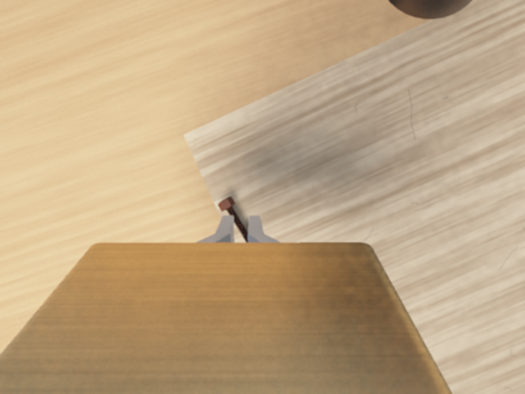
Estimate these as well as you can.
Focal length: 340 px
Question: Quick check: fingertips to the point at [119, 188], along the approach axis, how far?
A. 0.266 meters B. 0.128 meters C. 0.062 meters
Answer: C.

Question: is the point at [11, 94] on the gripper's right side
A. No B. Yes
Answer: A.

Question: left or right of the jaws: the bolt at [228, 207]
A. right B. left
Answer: B.

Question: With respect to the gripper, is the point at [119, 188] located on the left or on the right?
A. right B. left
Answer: B.

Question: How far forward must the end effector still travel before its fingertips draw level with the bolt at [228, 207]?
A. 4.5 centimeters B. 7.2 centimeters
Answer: A.

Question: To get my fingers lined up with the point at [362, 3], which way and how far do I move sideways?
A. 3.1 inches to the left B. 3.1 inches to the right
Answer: B.

